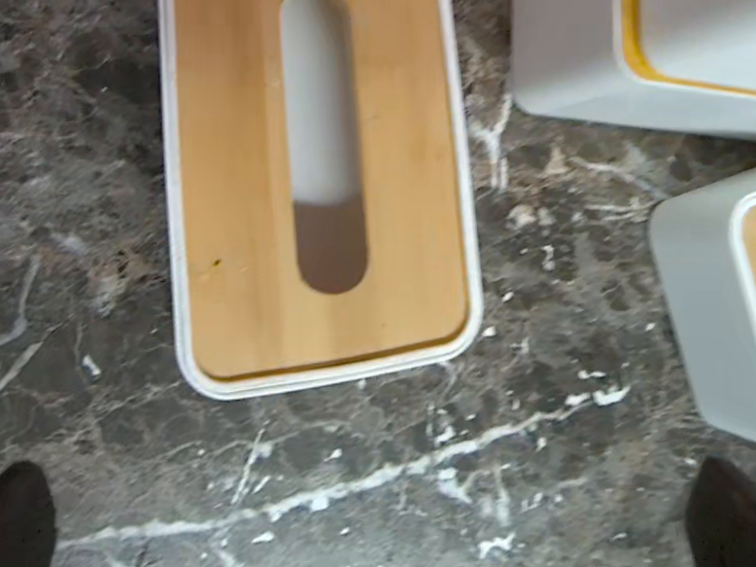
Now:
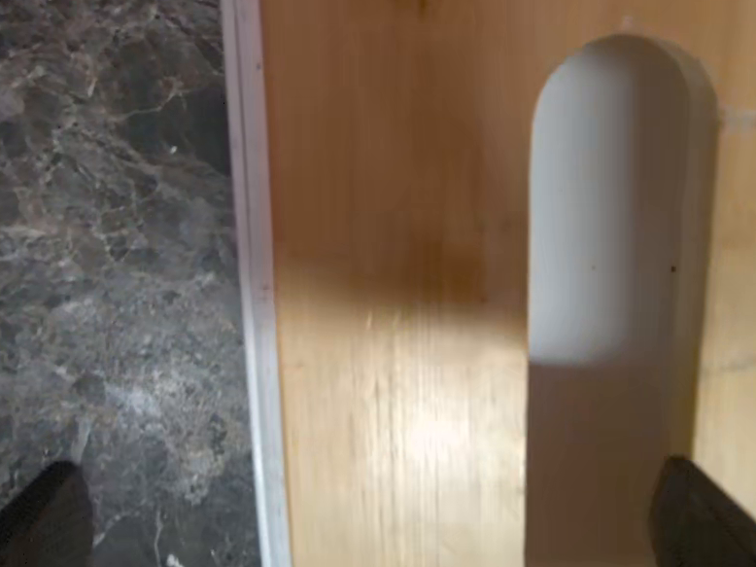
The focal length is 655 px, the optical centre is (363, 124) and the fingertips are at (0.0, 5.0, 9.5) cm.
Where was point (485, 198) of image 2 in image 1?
[262, 44]
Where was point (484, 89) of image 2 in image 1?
[259, 2]
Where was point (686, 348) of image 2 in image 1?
[354, 115]
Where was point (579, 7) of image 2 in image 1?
out of view
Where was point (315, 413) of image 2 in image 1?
[194, 135]
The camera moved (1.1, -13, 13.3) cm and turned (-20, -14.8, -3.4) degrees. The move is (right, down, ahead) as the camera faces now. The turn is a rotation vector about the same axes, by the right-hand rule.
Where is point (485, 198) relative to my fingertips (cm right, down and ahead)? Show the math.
Match in image 1: (262, 44)
Lens distortion: small
Without the rotation = (262, 44) rotated by (20, 14.8, 3.4) degrees = (445, -211)
Parallax in y = -211 - 198 = -409 px
Pixels from centre = -211 - 124 = -335 px
Depth = (focal length · move down - pixels from centre · move ahead) / parallax = (655 · (-13) - (-335) · 13.3) / (-409) = (-8515 - (-4455.5)) / (-409) = -4059.5 / (-409) = 9.9 cm
Right of the camera = (x - centre x) · depth / focal length = (485 - 363) · 9.9 / 655 = 1.8 cm
Down from the camera = (y - centre y) · depth / focal length = (198 - 124) · 9.9 / 655 = 1.1 cm
Offset = (right, down, depth) - fingertips = (1.8, 1.1, 9.9) - (0.0, 5.0, 9.5) = (1.8, -3.9, 0.4) cm
Is that point where the fingertips would close? no
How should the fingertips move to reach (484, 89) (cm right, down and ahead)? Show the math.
Match in image 1: (259, 2)
Lens distortion: small
Without the rotation = (259, 2) rotated by (20, 14.8, 3.4) degrees = (444, -264)
Parallax in y = -264 - 89 = -353 px
Pixels from centre = -264 - 124 = -388 px
Depth = (focal length · move down - pixels from centre · move ahead) / parallax = (655 · (-13) - (-388) · 13.3) / (-353) = (-8515 - (-5160.4)) / (-353) = -3354.6 / (-353) = 9.5 cm
Right of the camera = (x - centre x) · depth / focal length = (484 - 363) · 9.5 / 655 = 1.8 cm
Down from the camera = (y - centre y) · depth / focal length = (89 - 124) · 9.5 / 655 = -0.5 cm
Offset = (right, down, depth) - fingertips = (1.8, -0.5, 9.5) - (0.0, 5.0, 9.5) = (1.8, -5.5, 0.0) cm
Is that point where the fingertips would close? no
